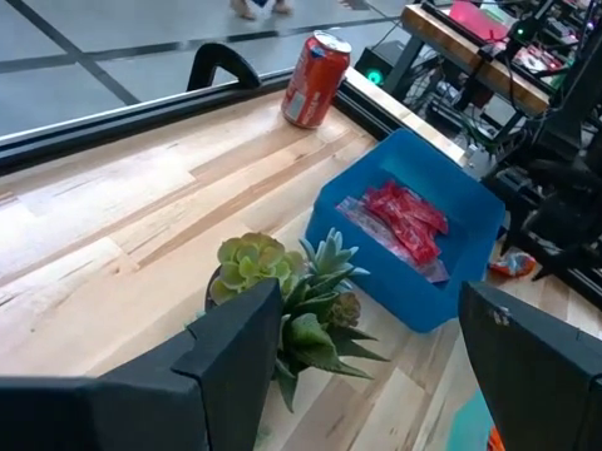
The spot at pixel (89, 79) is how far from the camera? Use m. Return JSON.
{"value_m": 1.906}
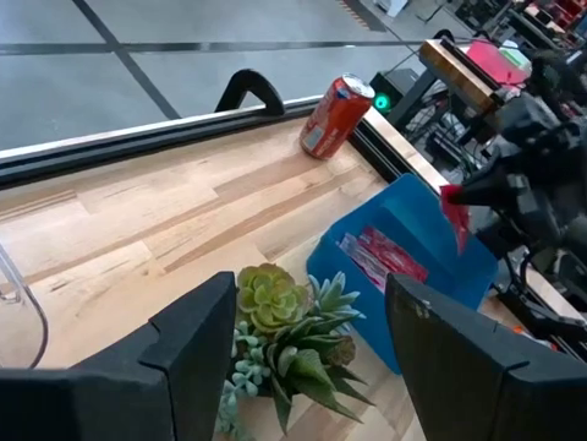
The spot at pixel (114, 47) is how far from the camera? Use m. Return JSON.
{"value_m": 1.993}
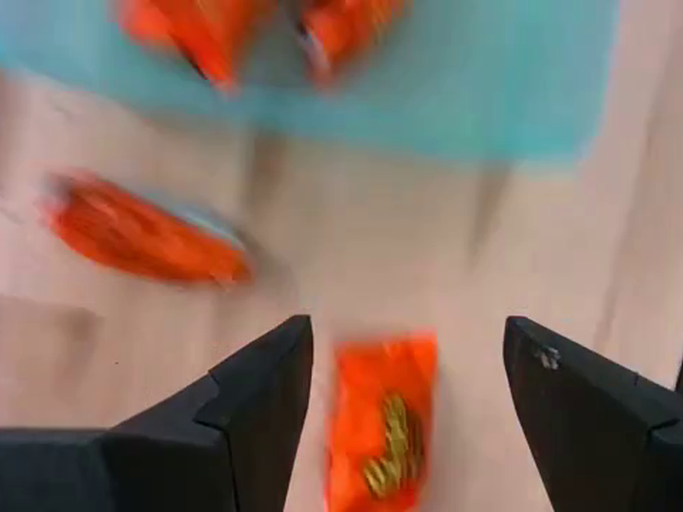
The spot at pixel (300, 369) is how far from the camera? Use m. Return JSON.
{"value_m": 0.093}
